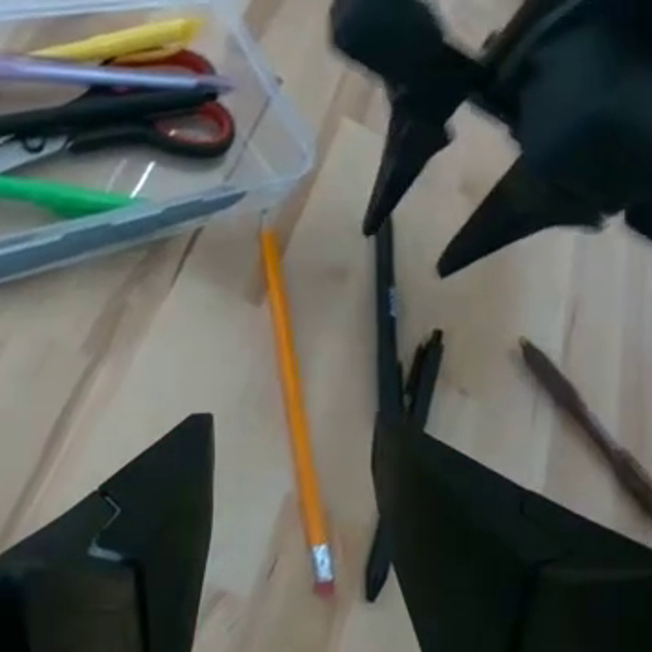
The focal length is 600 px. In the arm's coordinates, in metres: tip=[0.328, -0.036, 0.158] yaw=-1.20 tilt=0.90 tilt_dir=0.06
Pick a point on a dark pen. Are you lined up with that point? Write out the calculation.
Dark pen: pixel (632, 476)
Going straight down, the gripper lands at: (129, 556)
Gap right in the image ~ 0.271 m
Gap up in the image ~ 0.051 m
Image right, in the arm's axes = (cos(yaw), sin(yaw)) = (cos(-1.20), sin(-1.20)) = (0.362, -0.932)
Image up, in the arm's axes = (-sin(yaw), cos(yaw)) = (0.932, 0.362)
Move = gap right * image right + gap up * image up = 0.271 * (0.362, -0.932) + 0.051 * (0.932, 0.362) = (0.146, -0.234) m
Target = tip + move = (0.328, -0.036) + (0.146, -0.234) = (0.474, -0.270) m
Distance to move = sqrt(0.146**2 + (-0.234)**2) = 0.276 m
Lined up (within 0.02 m)? 0.276 >= 0.02, so no
